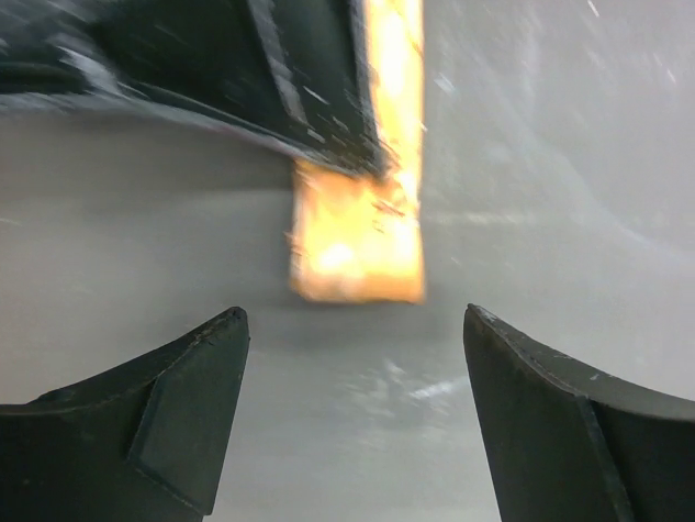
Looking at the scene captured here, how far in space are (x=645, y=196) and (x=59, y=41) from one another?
18.8cm

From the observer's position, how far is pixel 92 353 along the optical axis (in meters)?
0.17

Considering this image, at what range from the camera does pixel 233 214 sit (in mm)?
163

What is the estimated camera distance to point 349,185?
143 millimetres

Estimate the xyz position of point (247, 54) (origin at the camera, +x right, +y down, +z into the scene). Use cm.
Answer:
(-2.4, -5.0, 10.3)

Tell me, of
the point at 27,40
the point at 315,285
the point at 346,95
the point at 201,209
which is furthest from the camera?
the point at 201,209

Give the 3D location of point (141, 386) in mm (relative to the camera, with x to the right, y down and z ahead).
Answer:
(-39, 24, 82)

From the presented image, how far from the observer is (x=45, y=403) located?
69 millimetres

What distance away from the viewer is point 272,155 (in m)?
0.16

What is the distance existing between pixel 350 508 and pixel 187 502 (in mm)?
110

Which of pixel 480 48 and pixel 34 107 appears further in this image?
pixel 480 48

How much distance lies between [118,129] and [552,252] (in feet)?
0.56

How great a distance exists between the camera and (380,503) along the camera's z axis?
0.18 metres

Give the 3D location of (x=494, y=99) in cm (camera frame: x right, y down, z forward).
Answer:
(5.4, -5.9, 15.6)

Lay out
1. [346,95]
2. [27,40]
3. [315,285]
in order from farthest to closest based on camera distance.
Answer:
[315,285]
[346,95]
[27,40]

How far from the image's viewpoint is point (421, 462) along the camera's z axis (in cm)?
18.2

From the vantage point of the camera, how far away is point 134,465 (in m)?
0.07

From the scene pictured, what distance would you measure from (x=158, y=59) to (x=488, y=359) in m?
0.11

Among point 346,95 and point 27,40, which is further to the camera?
point 346,95

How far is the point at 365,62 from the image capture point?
11.3 cm

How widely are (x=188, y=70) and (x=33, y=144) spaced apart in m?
0.10

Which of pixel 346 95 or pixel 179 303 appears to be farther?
pixel 179 303
